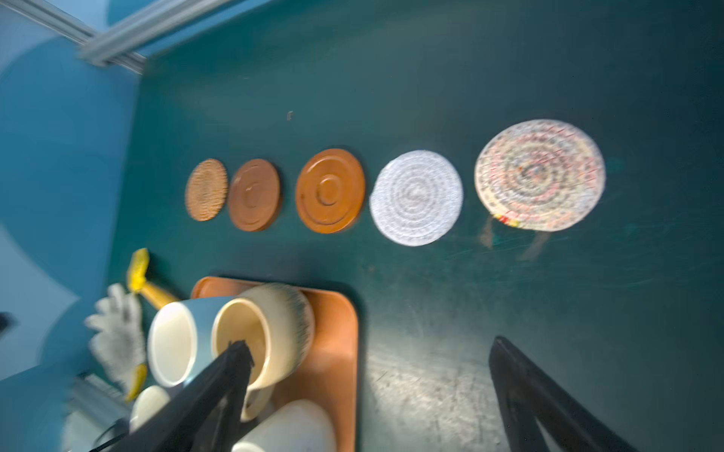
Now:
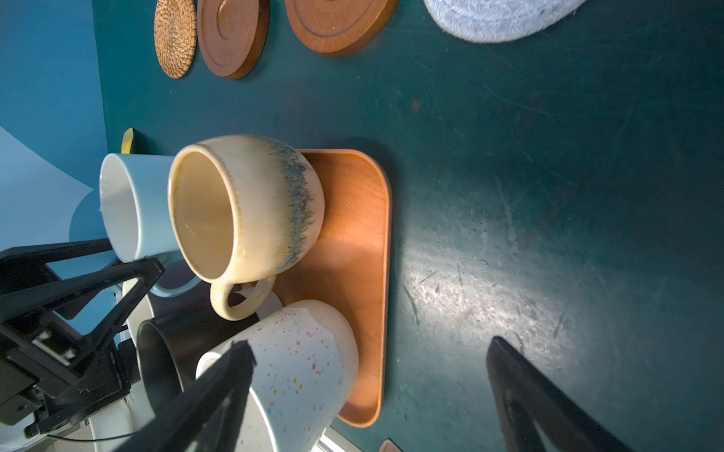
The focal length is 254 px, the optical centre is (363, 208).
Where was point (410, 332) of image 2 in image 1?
[372, 419]
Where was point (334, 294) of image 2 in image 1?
[319, 393]
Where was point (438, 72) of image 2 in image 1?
[382, 253]
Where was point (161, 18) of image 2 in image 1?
[197, 179]
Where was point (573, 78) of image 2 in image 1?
[441, 267]
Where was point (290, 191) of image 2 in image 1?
[297, 323]
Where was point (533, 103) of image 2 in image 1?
[427, 276]
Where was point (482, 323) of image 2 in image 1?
[415, 406]
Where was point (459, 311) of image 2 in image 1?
[401, 399]
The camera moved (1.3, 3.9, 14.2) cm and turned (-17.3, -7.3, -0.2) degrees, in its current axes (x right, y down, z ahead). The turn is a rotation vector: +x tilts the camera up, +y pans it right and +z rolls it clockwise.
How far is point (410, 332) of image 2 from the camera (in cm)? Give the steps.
Same point in image 1: (372, 419)
Lens distortion: small, but non-square pixels can throw off triangulation
Depth ≈ 19.4 cm
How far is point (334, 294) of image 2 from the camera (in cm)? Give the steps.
Same point in image 1: (319, 393)
Lens distortion: small, but non-square pixels can throw off triangulation
Depth ≈ 22.9 cm
